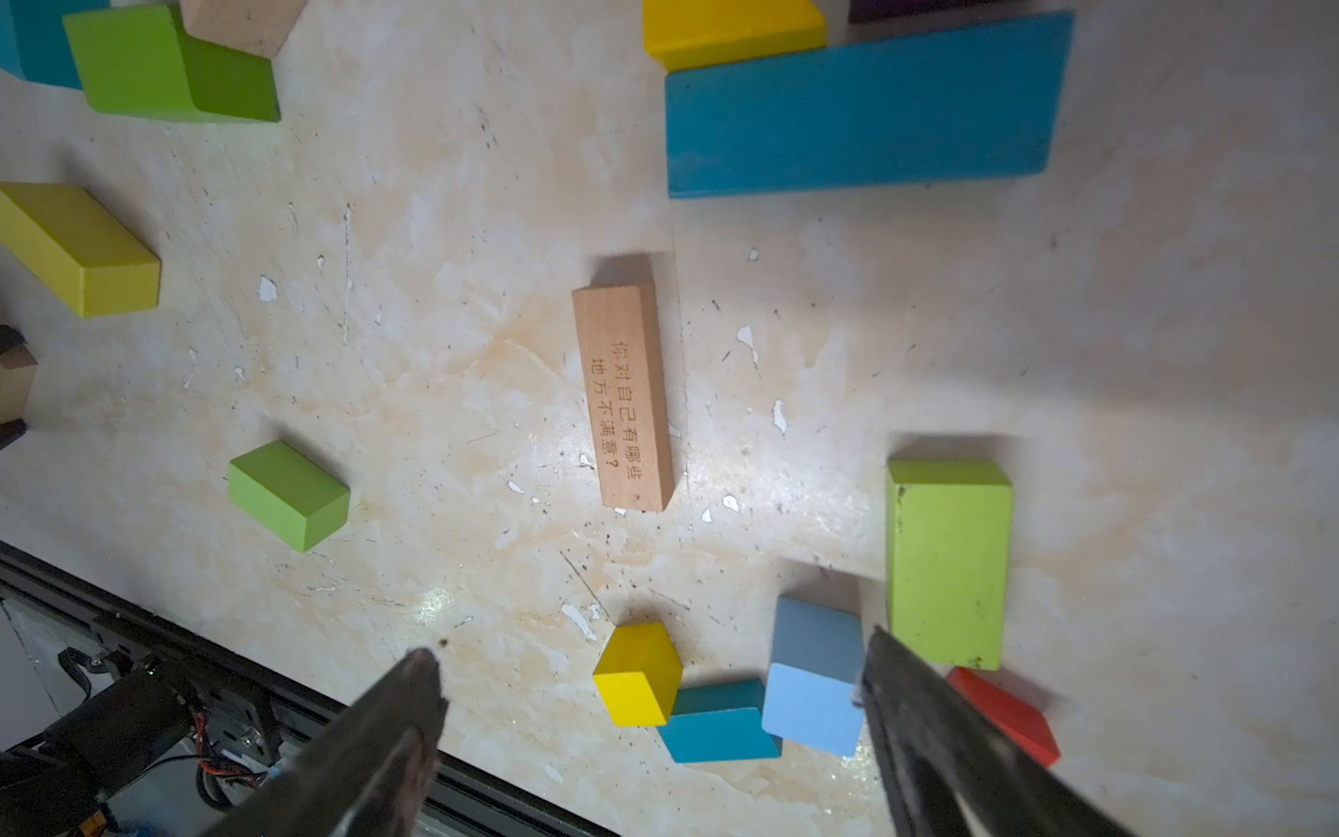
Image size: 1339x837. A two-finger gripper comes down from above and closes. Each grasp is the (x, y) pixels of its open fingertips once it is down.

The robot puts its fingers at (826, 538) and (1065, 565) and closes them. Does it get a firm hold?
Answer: Yes

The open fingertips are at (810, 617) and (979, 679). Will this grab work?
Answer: No

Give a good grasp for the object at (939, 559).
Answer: [[850, 548], [1038, 560]]

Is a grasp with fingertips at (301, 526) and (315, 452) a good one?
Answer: Yes

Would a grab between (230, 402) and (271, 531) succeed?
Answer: No

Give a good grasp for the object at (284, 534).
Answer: [[331, 545], [331, 467]]

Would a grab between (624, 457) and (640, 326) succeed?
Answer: No

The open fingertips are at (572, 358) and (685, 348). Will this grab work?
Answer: Yes

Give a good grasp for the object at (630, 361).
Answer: [[574, 396], [695, 394]]

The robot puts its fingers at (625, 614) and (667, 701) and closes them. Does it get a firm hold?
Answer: Yes

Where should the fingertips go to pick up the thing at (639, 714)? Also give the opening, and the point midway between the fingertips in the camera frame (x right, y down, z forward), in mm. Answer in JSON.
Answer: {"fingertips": [[573, 658], [727, 658]], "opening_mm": 75, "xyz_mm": [-5, 102, 204]}

